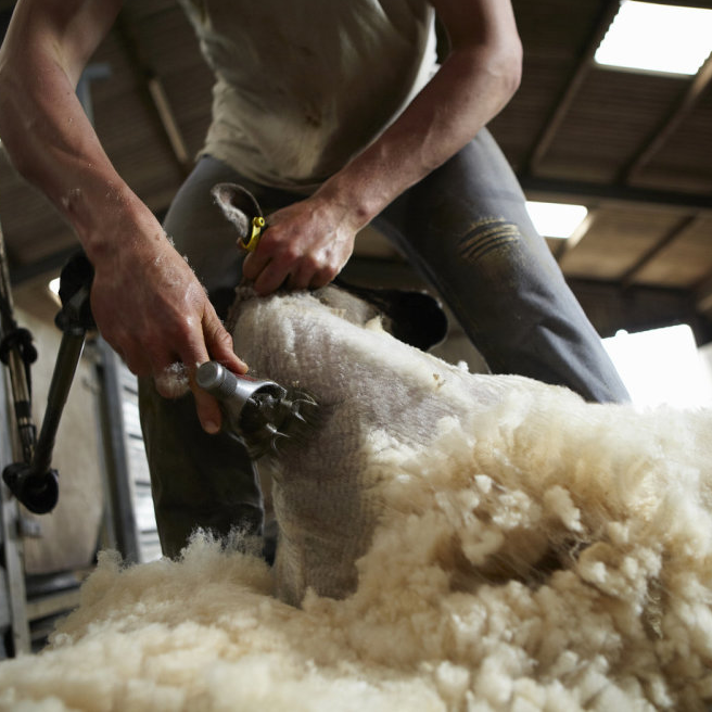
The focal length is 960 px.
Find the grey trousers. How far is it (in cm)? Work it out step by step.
Location: (444, 252)
Endpoints: (144, 426), (544, 243)
Apparent size = sqrt((544 - 144)**2 + (426 - 243)**2) = 440 px
Actual size ~ 62.0 cm
Depth = focal length * actual size / apparent size = 960 * 62.0 / 440 = 135.3 cm
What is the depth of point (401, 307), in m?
1.319
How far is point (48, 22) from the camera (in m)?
1.273
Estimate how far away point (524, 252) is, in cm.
131.8
